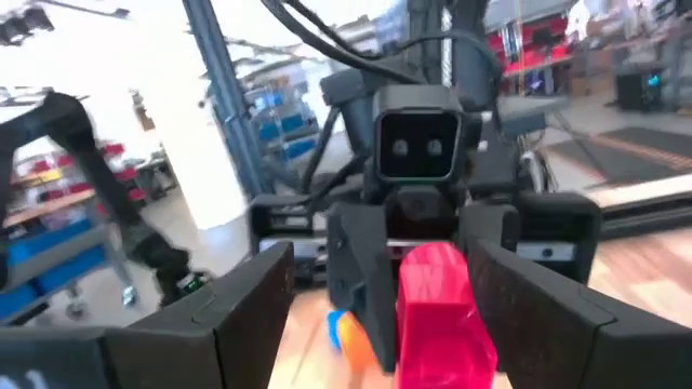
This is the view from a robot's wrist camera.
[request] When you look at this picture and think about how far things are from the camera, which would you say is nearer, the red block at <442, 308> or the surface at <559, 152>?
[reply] the red block at <442, 308>
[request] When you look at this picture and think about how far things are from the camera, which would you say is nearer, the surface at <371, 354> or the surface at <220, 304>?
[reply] the surface at <220, 304>
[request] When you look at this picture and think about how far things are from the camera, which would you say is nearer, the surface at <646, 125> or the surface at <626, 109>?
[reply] the surface at <646, 125>
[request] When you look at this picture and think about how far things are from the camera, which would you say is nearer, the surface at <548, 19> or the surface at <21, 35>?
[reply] the surface at <21, 35>
